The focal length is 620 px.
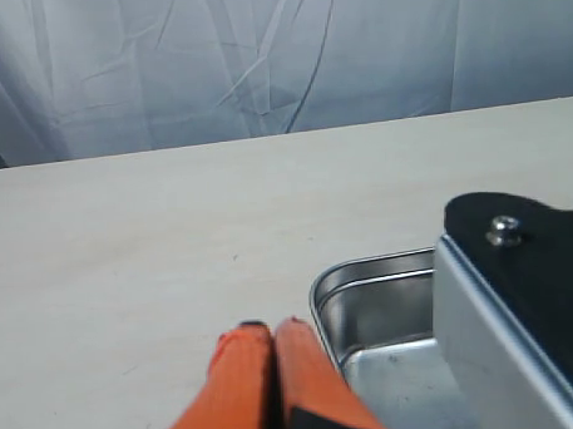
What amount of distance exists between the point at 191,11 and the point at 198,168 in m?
0.194

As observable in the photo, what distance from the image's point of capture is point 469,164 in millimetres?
615

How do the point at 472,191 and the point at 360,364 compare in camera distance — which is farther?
the point at 472,191

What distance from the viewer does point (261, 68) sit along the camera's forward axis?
0.739 meters

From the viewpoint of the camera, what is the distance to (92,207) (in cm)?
56.1

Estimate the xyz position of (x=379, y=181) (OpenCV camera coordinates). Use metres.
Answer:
(0.088, -0.032, 0.591)

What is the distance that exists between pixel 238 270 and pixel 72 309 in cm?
12.4

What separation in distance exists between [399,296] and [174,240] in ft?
0.687

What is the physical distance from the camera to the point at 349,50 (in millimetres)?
751

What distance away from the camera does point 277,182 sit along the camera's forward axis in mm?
594

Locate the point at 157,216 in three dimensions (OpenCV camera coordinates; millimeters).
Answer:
(-115, 2, 545)

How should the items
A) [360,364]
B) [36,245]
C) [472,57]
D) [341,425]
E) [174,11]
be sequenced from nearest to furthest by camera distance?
[341,425], [360,364], [36,245], [174,11], [472,57]

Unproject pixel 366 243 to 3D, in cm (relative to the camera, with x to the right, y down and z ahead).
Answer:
(6.4, 2.4, 50.0)

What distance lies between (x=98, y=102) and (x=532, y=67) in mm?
549

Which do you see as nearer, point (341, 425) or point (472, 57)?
point (341, 425)

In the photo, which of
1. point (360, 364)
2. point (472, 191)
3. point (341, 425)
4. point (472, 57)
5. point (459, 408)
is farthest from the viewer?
point (472, 57)

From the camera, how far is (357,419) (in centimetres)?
8.2

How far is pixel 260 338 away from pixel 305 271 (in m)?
0.364

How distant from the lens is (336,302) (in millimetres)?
367

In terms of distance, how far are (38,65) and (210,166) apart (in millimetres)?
239

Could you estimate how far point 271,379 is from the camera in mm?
97

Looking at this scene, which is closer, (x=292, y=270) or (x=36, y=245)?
(x=292, y=270)

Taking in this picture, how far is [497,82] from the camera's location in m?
0.814
